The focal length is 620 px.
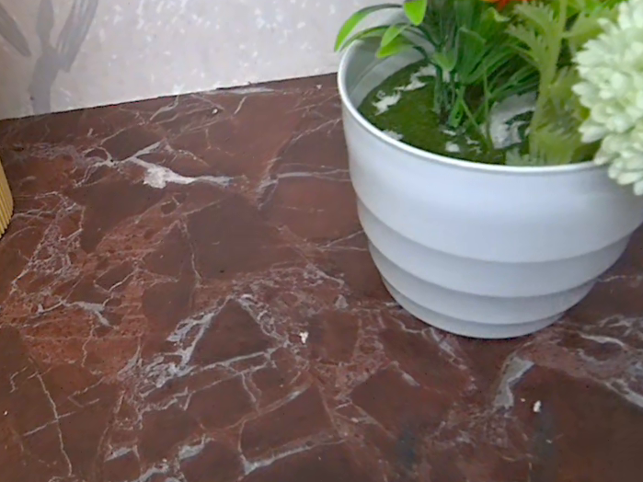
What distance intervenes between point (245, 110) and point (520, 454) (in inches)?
11.26

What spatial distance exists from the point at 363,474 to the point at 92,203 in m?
0.246

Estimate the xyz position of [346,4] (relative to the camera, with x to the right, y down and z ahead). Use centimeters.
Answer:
(1.5, -17.1, 51.2)

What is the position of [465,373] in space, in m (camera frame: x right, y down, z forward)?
(0.060, 0.058, 0.335)

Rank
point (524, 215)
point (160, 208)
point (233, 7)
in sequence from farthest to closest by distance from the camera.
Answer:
1. point (233, 7)
2. point (160, 208)
3. point (524, 215)

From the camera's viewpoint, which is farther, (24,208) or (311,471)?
(24,208)

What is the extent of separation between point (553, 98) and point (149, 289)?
0.221m

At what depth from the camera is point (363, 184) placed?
0.303m

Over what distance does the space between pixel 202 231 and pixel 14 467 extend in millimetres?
178

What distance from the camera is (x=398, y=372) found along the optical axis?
33.4cm

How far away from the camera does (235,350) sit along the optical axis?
34.0 centimetres

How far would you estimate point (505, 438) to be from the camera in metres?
0.314

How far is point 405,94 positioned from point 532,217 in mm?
96

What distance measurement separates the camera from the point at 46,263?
0.385 meters

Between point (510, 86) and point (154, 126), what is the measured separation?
0.915 ft

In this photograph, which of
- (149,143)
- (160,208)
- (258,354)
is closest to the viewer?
(258,354)

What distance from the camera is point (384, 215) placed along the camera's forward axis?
0.301 metres

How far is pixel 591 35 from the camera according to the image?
0.247 meters

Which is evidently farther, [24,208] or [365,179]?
[24,208]

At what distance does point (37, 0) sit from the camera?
0.473 m

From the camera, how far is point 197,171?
1.454 feet

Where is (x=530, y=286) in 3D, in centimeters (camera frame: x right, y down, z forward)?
(7.9, 1.7, 30.5)

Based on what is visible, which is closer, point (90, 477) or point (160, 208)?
point (90, 477)
